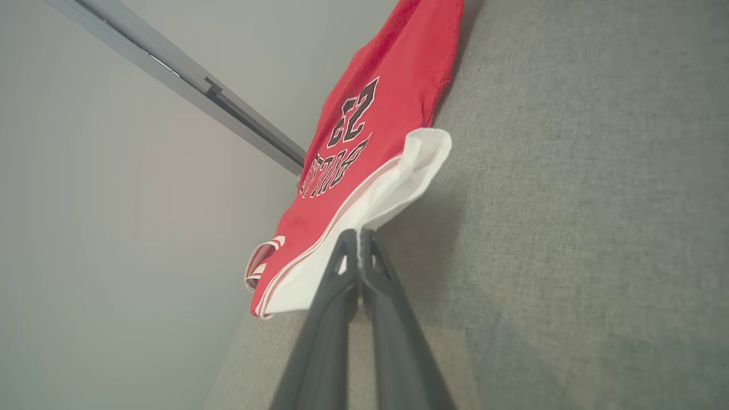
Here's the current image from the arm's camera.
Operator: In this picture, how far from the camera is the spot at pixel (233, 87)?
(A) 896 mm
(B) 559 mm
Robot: (B)
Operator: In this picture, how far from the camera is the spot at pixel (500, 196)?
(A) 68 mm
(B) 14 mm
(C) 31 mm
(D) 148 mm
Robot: (D)
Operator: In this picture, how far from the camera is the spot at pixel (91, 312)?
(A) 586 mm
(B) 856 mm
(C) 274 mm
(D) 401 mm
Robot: (D)
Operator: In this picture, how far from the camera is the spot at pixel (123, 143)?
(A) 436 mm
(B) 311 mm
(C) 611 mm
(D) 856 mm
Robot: (A)
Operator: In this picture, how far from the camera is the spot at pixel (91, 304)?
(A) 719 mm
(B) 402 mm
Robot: (B)
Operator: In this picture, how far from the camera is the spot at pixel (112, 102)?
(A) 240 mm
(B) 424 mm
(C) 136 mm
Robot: (B)
